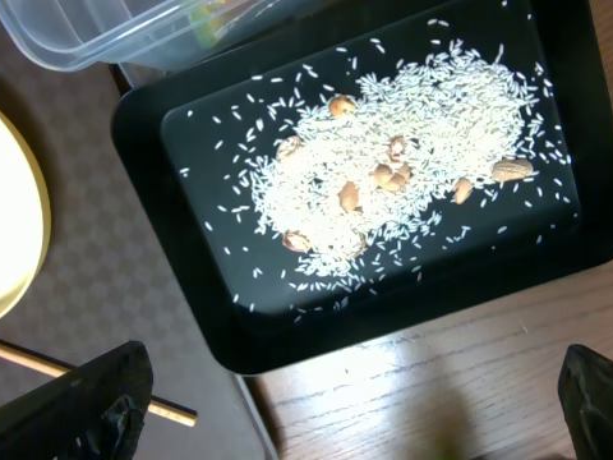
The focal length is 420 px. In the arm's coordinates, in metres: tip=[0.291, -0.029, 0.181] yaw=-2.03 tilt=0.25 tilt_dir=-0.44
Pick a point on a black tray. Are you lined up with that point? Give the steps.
Black tray: at (565, 237)
Spot straight below the gripper: (352, 230)
Gap right in the picture: about 0.145 m
Gap up in the picture: about -0.003 m
Picture right, in the arm's axes = (cos(yaw), sin(yaw)) = (cos(-2.03), sin(-2.03)) = (-0.443, -0.896)
Picture up, in the arm's axes = (-sin(yaw), cos(yaw)) = (0.896, -0.443)
Move = gap right * picture right + gap up * picture up = 0.145 * (-0.443, -0.896) + (-0.003) * (0.896, -0.443) = (-0.067, -0.129) m
Goal = tip + move = (0.291, -0.029) + (-0.067, -0.129) = (0.224, -0.158) m
Distance to move = sqrt((-0.067)^2 + (-0.129)^2) = 0.145 m
Lined up (within 0.02 m)? 0.145 >= 0.02, so no
